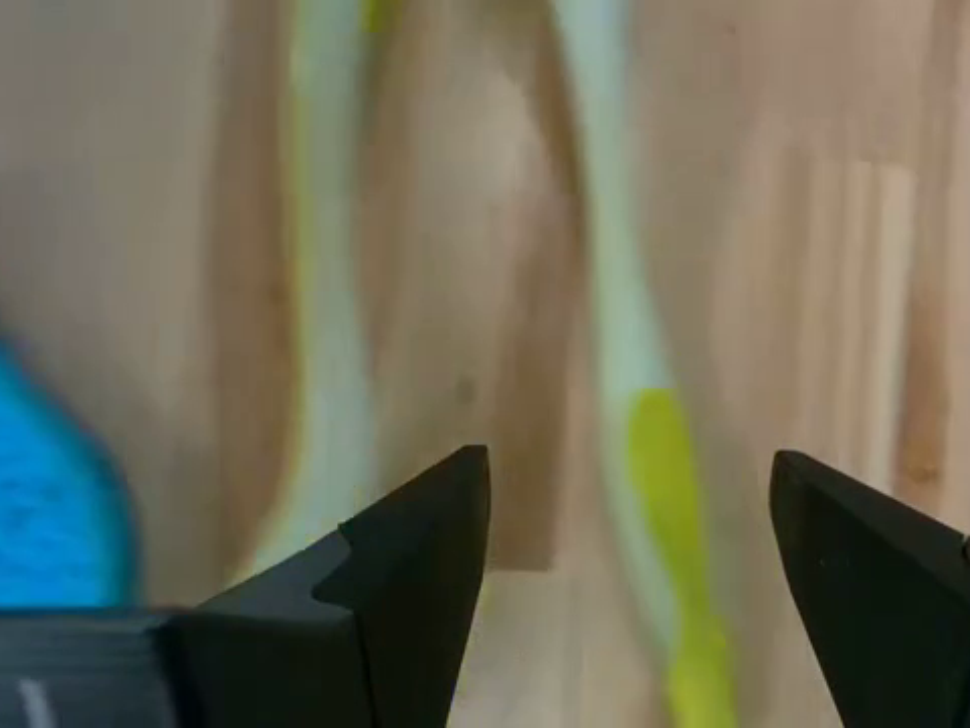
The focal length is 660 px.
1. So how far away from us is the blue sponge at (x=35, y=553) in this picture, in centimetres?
Approximately 12.5 cm.
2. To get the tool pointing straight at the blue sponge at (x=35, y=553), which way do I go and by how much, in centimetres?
11.6 cm to the left and 2.1 cm down in the gripper frame.
